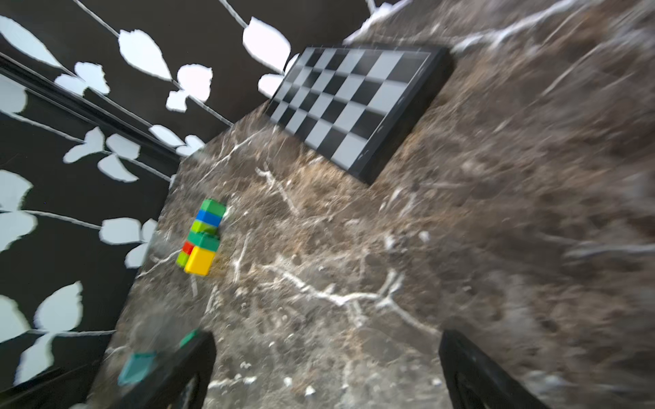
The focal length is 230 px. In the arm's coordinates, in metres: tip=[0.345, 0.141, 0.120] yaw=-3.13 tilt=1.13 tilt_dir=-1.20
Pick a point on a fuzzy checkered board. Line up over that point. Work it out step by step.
Fuzzy checkered board: pixel (358, 103)
Spot straight below the gripper: (415, 350)
Gap right in the image ≈ -0.007 m
Gap up in the image ≈ 0.229 m
Image right, in the arm's axes = (cos(yaw), sin(yaw)) = (cos(-3.13), sin(-3.13)) = (-1.000, -0.012)
Image up, in the arm's axes = (-sin(yaw), cos(yaw)) = (0.012, -1.000)
Move = gap right · image right + gap up · image up = -0.007 · (-1.000, -0.012) + 0.229 · (0.012, -1.000) = (0.010, -0.229) m
Target = tip + move = (0.345, 0.141) + (0.010, -0.229) = (0.355, -0.088) m
Length of the move = √(0.010² + (-0.229)²) = 0.229 m
Lined up already (within 0.02 m)? 0.229 ≥ 0.02, so no
